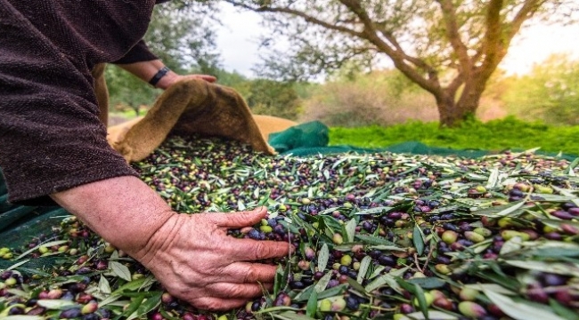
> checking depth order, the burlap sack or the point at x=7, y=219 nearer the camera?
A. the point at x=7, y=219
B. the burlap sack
A
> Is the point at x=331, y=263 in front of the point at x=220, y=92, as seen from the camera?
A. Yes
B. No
A
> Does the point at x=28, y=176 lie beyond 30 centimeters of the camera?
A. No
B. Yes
B
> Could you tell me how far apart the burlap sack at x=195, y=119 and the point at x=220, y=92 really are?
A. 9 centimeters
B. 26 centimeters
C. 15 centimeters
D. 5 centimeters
C
